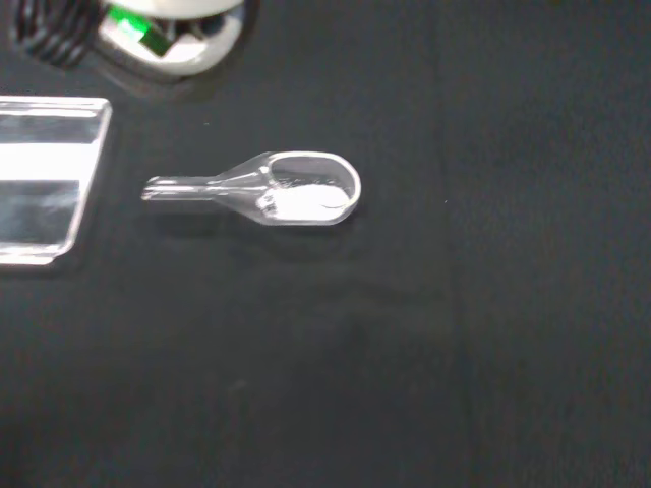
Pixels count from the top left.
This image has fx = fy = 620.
the spot at [309, 224] camera depth: 310 millimetres
distance camera to the spot at [234, 448]: 258 millimetres
the spot at [253, 170] depth (from camera): 322 millimetres
the spot at [605, 93] depth (from camera): 349 millimetres
